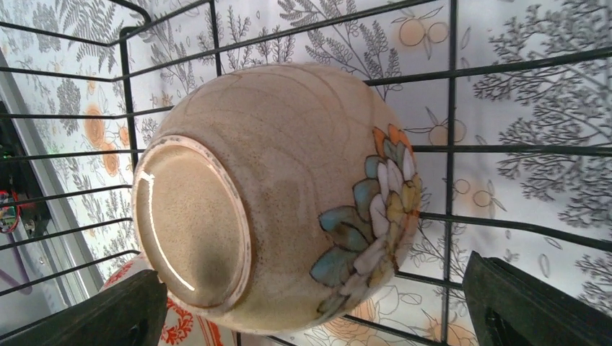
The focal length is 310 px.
- gripper tip distance to the dish rack seen at (595, 244) (centimeters): 10
